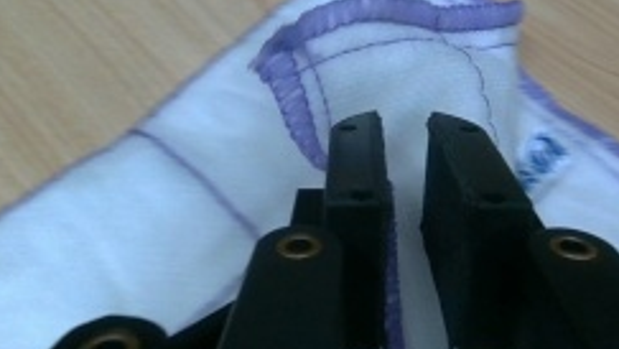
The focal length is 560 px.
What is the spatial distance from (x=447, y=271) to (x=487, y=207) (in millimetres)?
16

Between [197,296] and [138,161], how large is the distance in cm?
4.8

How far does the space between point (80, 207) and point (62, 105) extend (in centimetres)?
3.0

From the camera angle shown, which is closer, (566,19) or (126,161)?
(126,161)

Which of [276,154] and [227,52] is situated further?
[227,52]

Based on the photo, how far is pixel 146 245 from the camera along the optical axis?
112 millimetres

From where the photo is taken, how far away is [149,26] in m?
0.158

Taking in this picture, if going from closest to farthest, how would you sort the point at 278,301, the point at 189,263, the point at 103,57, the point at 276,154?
1. the point at 278,301
2. the point at 189,263
3. the point at 276,154
4. the point at 103,57

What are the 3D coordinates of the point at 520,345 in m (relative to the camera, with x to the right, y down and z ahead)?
(0.029, 0.023, 0.075)

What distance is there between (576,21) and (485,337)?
12.8 cm

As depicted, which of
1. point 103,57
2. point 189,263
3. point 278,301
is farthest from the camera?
point 103,57

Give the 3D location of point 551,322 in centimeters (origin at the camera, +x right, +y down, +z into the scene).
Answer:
(2.8, 1.7, 6.3)

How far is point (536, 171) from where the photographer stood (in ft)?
0.446

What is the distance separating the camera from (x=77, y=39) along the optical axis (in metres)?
0.155

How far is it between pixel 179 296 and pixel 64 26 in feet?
0.308

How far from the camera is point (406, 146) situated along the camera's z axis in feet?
0.439

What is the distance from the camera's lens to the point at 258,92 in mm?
143

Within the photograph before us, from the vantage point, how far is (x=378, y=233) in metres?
0.076

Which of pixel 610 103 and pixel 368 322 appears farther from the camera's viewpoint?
pixel 610 103

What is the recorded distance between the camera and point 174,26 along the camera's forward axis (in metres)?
0.158

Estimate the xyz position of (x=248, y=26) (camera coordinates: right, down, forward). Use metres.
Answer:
(-0.017, -0.043, 0.159)

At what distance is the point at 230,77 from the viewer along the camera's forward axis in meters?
0.151

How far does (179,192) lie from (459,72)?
78 mm
